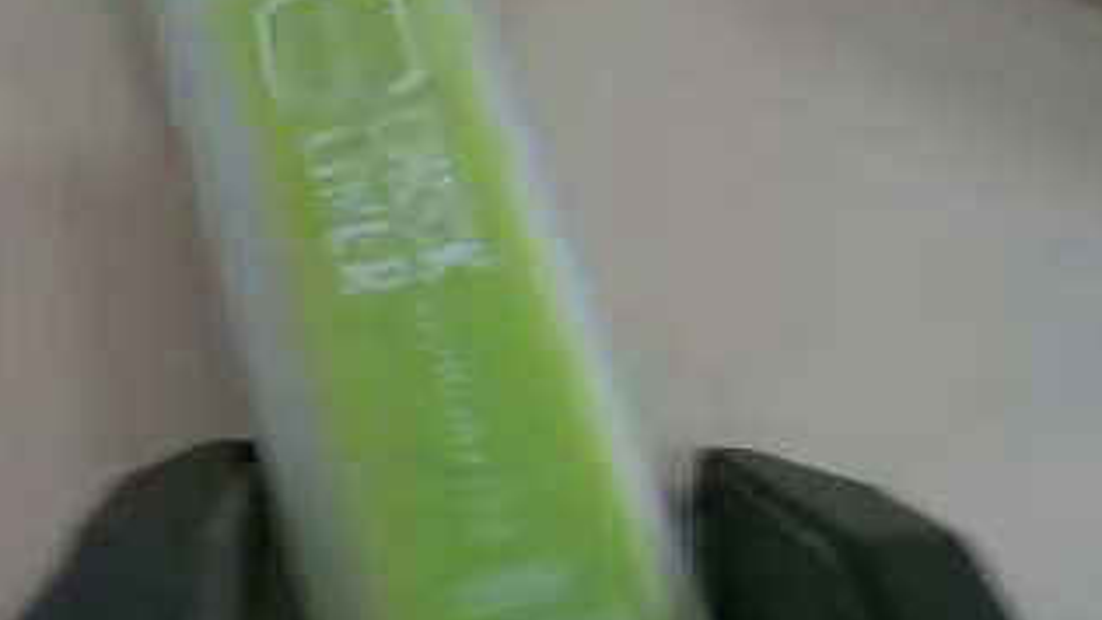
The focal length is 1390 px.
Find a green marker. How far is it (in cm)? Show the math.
Position in the image: (411, 267)
Opposite edges: (224, 296), (556, 210)
Span in the image = √((556 - 224)² + (296 - 210)²) = 343 px
True span ≈ 2.5 cm
Depth = focal length × true span / span in the image = 1390 × 2.5 / 343 = 10.1 cm
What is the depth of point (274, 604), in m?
0.103
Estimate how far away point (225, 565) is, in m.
0.093
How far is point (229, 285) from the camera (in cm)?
10.1
